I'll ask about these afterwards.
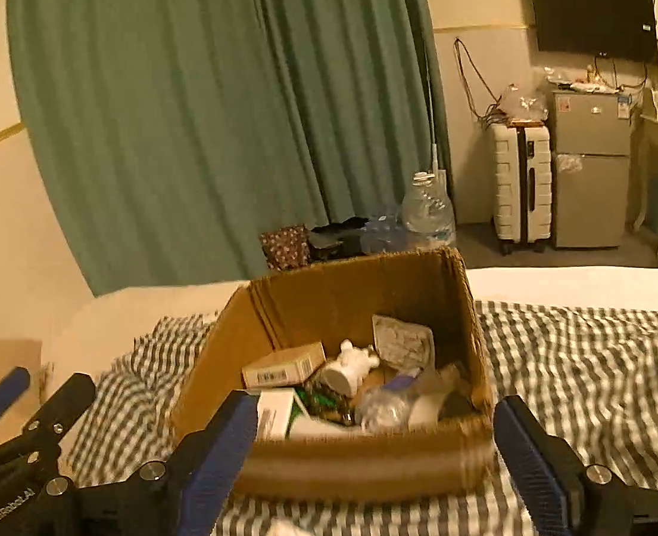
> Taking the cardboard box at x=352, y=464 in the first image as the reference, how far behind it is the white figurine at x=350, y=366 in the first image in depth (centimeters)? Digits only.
17.6
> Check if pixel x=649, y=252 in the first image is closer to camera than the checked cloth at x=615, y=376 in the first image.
no
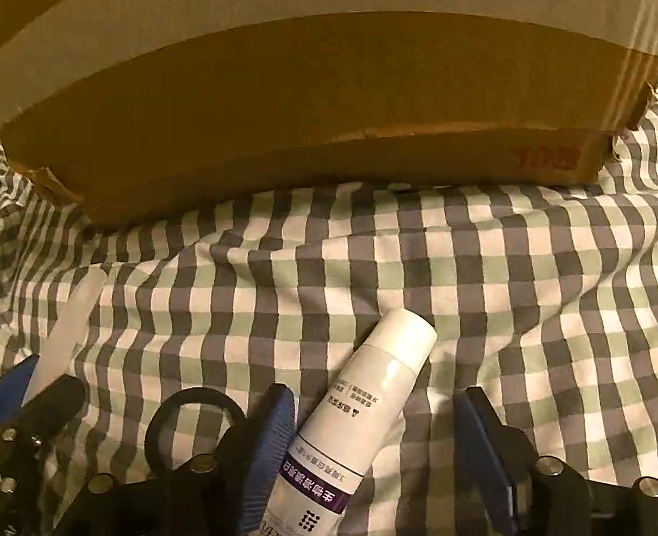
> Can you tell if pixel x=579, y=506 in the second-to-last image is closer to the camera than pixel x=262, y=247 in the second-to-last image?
yes
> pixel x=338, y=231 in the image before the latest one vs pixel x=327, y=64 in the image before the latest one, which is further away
pixel x=338, y=231 in the image before the latest one
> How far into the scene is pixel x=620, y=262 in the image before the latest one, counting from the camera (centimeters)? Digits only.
138.2
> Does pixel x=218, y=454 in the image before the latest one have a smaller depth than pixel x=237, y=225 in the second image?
yes
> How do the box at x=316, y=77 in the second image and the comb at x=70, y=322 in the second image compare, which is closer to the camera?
box
